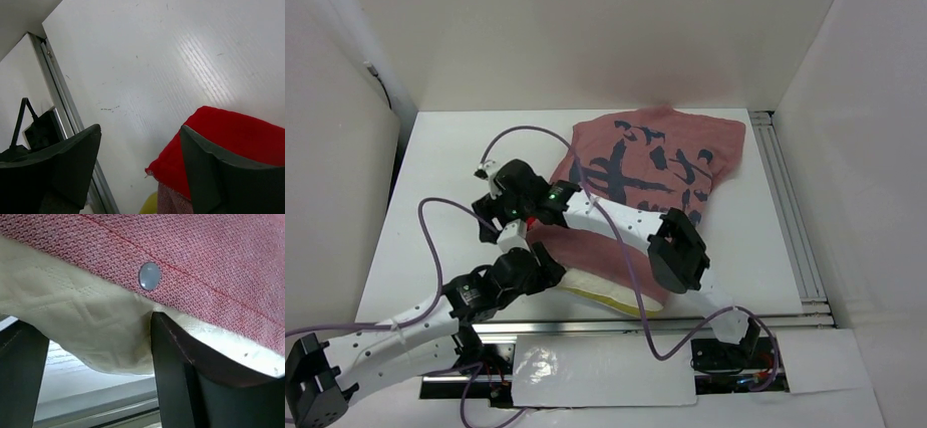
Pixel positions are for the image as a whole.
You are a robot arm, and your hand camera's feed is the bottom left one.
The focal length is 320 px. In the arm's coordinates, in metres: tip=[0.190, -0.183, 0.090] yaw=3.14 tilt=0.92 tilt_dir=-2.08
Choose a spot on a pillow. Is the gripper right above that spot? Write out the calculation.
Pillow: at (88, 319)
Where the gripper would land: (99, 317)
Error right in the picture: about -0.018 m
Error up in the picture: about 0.005 m
Picture right, in the arm's axes = (cos(yaw), sin(yaw)) = (cos(3.14), sin(3.14)) = (-1.000, 0.002)
Picture up, in the arm's axes = (-sin(yaw), cos(yaw)) = (-0.002, -1.000)
Move = error right * picture right + error up * picture up = -0.018 * (-1.000, 0.002) + 0.005 * (-0.002, -1.000) = (0.018, -0.005) m
New position = tip + move = (0.190, -0.183) + (0.018, -0.005) = (0.208, -0.188) m
Distance to move = sqrt(0.018^2 + (-0.005)^2) = 0.019 m
Lined up (within 0.02 m)? 0.019 < 0.02, so yes
